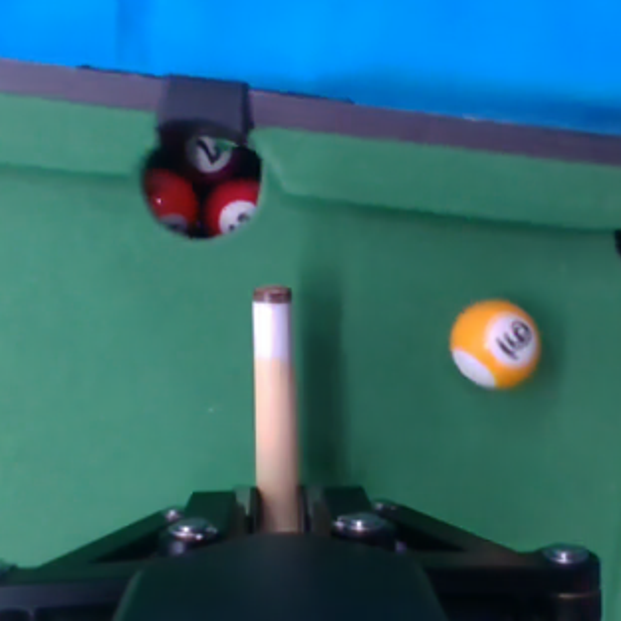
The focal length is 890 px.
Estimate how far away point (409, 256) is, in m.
0.276
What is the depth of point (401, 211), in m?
0.273
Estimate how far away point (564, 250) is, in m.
0.278
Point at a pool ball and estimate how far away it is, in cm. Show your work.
Location: (496, 346)
Opposite edges: (451, 344), (540, 344)
Size in pixels = 540 - 451 = 89 px
Physical size ~ 2.5 cm
Depth = focal length * physical size / size in pixels = 890 * 2.5 / 89 = 25.0 cm
